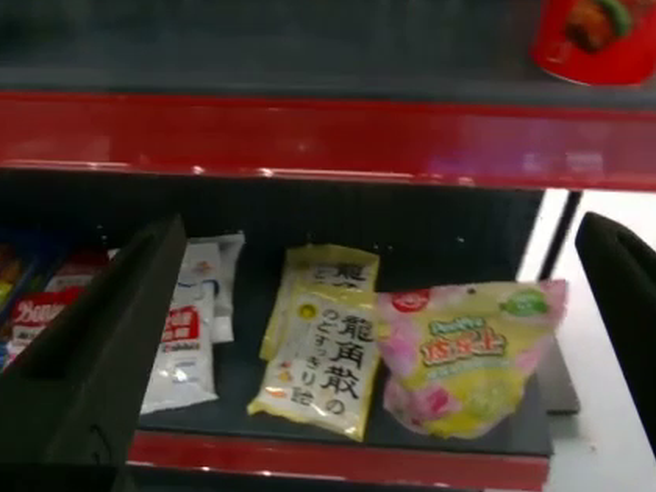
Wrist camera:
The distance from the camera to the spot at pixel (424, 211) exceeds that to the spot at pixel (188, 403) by 116 millimeters.
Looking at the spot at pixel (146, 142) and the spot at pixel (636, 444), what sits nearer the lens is the spot at pixel (146, 142).
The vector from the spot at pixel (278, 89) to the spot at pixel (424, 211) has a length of 478 millimeters.
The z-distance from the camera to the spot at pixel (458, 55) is 285 millimeters.
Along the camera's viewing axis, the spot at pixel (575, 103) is 248 millimeters out.
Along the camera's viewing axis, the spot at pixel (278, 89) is 259 millimeters out.
